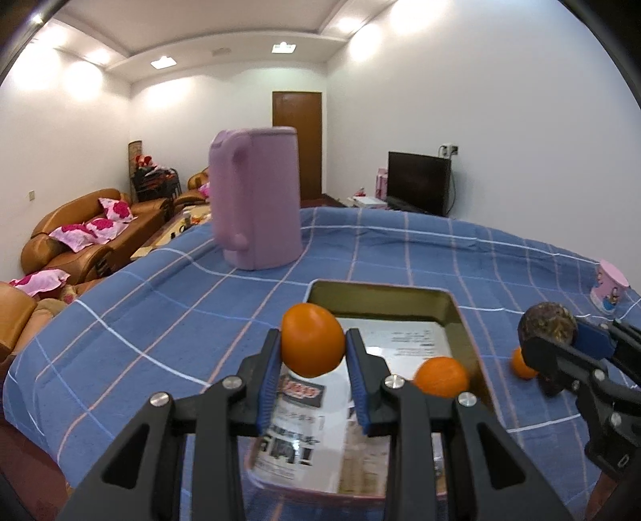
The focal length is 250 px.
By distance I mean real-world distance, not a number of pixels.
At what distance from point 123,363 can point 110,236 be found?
2254 millimetres

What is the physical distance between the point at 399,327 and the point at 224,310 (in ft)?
0.66

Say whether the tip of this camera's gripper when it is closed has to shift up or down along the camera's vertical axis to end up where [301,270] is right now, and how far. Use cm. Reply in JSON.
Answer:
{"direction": "up", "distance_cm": 4.0}

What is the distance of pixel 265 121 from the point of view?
3528 millimetres

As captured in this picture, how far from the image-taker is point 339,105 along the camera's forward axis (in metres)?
3.12

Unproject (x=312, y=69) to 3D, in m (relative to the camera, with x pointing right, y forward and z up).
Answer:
(-0.016, 3.248, 3.662)

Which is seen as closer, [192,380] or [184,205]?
[192,380]

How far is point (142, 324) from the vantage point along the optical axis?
0.23 meters

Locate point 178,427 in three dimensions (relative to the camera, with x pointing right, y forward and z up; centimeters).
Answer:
(-4.5, 6.1, -5.1)

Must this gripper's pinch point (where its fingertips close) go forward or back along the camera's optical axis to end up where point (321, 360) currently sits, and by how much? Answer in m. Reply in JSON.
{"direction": "back", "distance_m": 0.025}

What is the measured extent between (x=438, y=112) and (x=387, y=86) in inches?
35.15

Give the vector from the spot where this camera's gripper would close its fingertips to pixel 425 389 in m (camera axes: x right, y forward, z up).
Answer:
(0.080, 0.018, -0.048)

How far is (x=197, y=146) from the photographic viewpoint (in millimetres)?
3375

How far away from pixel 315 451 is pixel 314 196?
453.8cm

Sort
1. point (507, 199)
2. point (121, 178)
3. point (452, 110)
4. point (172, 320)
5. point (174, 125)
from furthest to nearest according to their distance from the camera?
point (174, 125) → point (121, 178) → point (452, 110) → point (507, 199) → point (172, 320)

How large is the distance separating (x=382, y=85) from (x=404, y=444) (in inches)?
114.40

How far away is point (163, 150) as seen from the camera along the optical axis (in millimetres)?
3202

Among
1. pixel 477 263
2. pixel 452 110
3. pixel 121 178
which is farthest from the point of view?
pixel 121 178

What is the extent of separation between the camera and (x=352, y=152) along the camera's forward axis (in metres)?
3.04

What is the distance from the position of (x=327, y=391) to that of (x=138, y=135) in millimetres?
4779

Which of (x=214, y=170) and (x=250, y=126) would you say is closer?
(x=214, y=170)

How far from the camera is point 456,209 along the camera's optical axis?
1.50 m

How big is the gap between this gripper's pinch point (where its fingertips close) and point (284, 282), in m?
0.21

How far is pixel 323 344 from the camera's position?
0.351ft

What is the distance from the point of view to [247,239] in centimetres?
34.6

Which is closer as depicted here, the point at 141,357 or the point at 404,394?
the point at 404,394

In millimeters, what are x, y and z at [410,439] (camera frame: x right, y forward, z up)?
(26, 52, -45)
